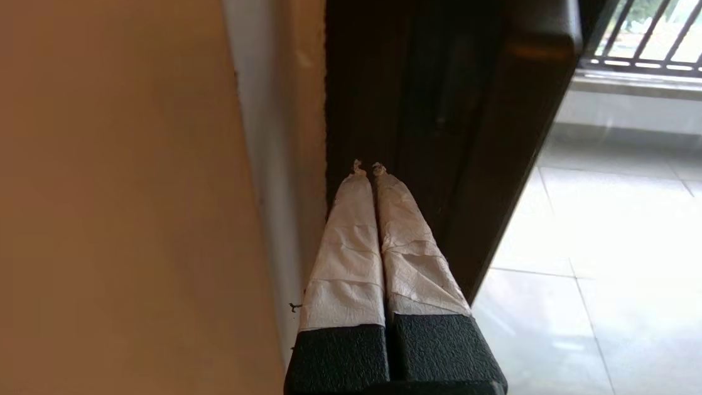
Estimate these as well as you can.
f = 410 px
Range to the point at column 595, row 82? about 185 centimetres
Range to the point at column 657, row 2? about 179 centimetres
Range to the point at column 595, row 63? about 195 centimetres
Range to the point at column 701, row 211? about 164 centimetres
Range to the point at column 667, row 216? about 161 centimetres
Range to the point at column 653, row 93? about 182 centimetres
